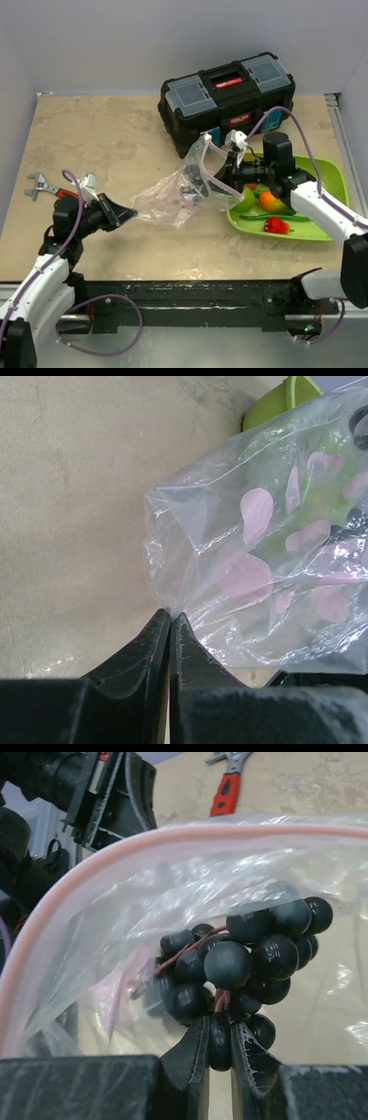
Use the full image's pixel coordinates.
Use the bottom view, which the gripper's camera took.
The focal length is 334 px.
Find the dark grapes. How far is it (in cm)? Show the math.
Location: (241, 955)
Endpoints: (205, 958), (251, 972)
Span in pixels = √((251 − 205)² + (972 − 958)²) = 48 px
True span ≈ 2.1 cm
Depth = focal length × true span / span in pixels = 334 × 2.1 / 48 = 14.6 cm
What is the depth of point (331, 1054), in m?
0.293
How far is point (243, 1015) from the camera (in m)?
0.152
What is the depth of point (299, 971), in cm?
34.1
